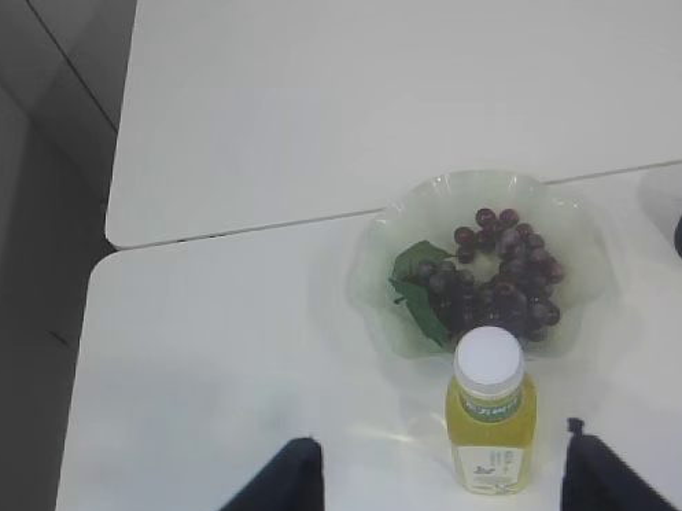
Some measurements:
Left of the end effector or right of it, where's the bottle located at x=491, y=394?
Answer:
right
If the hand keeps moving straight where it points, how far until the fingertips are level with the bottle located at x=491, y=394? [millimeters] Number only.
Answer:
245
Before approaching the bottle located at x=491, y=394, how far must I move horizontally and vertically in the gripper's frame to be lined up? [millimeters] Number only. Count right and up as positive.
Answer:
(32, -115)
